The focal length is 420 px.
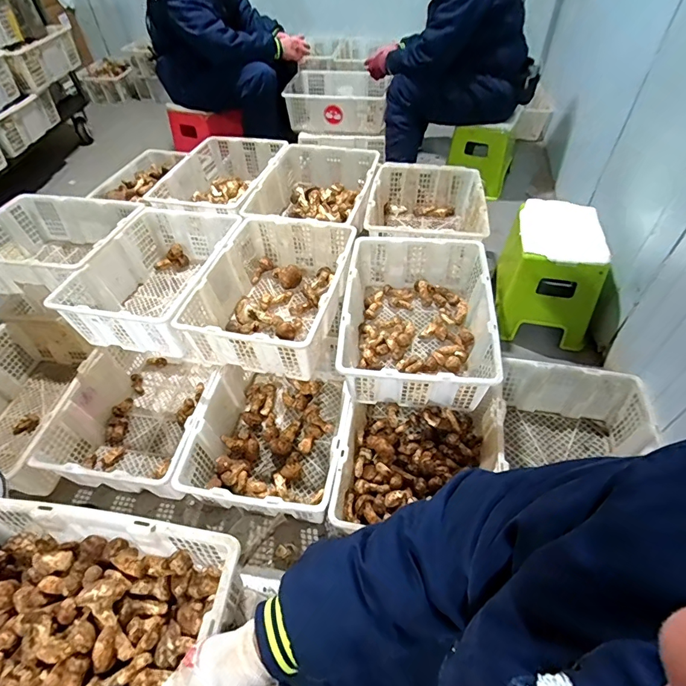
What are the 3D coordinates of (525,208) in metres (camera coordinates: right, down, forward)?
(0.562, -0.412, 1.295)

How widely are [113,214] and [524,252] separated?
1282 millimetres

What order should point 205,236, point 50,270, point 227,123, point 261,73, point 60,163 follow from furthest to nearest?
point 60,163 → point 227,123 → point 261,73 → point 205,236 → point 50,270

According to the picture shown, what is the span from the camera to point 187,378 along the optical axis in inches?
51.41

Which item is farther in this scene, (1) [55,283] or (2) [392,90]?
(2) [392,90]

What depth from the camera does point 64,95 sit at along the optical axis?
87.19 inches

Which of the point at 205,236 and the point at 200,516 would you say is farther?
the point at 205,236

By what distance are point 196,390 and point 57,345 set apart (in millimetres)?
479

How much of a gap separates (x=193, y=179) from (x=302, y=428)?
105.9cm

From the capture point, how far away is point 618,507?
0.201 m

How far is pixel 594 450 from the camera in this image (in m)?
1.105

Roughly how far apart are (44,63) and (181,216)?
1355 millimetres

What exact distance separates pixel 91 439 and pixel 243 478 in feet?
1.458

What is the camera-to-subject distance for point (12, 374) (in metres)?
1.274

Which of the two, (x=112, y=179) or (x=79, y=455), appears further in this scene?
(x=112, y=179)

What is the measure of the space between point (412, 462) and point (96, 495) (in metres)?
0.795

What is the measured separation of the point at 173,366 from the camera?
4.426ft

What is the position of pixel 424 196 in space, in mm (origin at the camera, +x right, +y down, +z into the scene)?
(299, -537, 1542)

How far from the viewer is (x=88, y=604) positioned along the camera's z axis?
608mm

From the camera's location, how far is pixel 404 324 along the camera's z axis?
1165 mm

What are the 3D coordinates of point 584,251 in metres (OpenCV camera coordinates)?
(0.660, -0.250, 1.153)

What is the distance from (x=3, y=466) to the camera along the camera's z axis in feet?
3.716

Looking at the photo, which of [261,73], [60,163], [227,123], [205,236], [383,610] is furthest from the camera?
[60,163]
